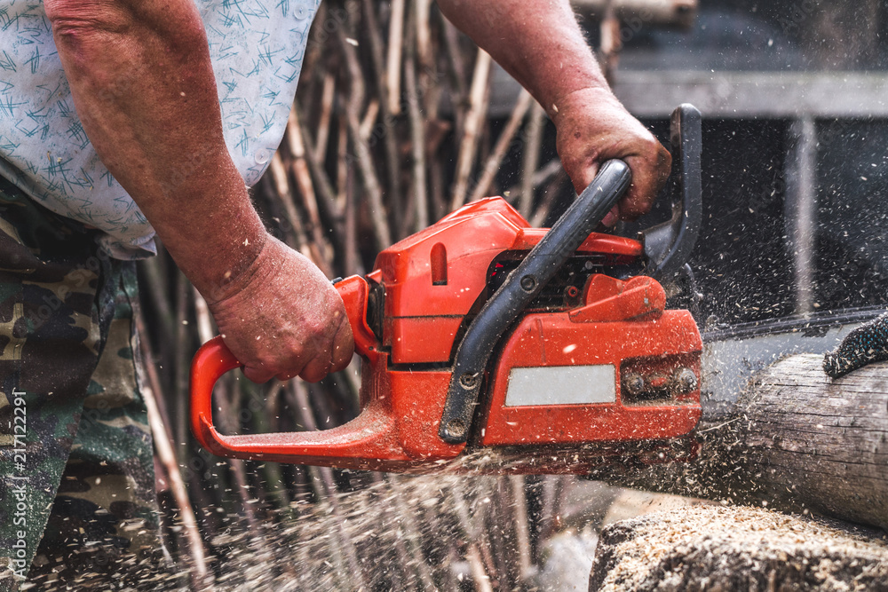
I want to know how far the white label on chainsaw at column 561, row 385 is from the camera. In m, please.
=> It's 0.716 metres away.
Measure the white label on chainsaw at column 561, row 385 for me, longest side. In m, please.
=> close to 0.086 metres
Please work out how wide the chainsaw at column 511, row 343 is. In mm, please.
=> Roughly 223 millimetres.
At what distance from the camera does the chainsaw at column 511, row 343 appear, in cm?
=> About 71.2 centimetres.
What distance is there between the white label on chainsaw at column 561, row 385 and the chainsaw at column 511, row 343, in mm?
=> ~53 millimetres
